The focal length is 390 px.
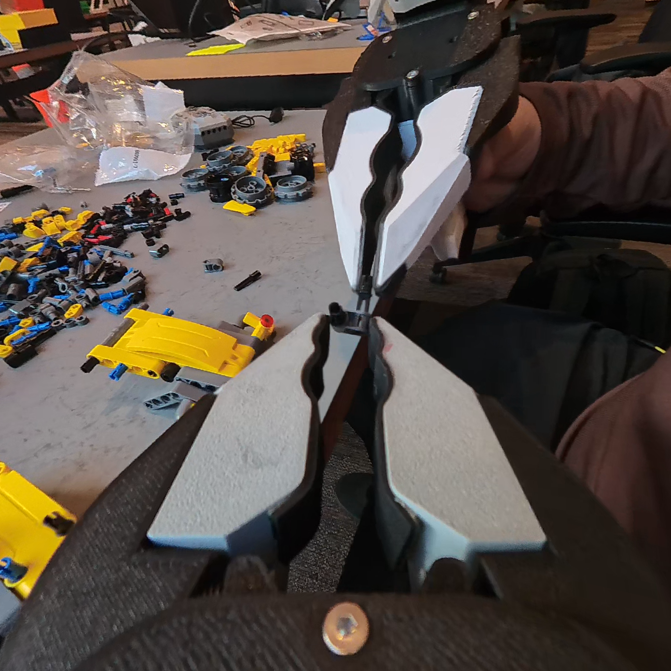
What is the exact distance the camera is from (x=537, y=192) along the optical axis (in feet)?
0.876

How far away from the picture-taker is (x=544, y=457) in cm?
7.6

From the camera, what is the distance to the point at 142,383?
0.232 meters

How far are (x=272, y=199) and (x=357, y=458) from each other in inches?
27.18

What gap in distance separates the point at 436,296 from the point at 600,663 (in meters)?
1.373

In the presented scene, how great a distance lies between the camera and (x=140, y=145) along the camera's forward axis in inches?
20.79

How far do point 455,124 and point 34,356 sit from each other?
0.284m

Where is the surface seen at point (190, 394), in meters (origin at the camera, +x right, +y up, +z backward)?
(-0.073, -0.031, -0.199)

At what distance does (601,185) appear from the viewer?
26.4 centimetres

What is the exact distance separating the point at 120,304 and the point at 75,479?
139 millimetres

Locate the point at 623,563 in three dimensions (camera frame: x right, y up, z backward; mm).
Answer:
(45, -36, -57)

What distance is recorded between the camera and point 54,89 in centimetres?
54.3

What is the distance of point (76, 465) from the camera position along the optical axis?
7.64 inches

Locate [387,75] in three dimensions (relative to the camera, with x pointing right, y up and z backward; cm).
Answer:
(2.6, 12.5, -19.6)

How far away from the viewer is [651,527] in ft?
0.496

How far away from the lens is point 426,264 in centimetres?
151.8

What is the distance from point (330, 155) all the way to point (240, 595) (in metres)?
0.185
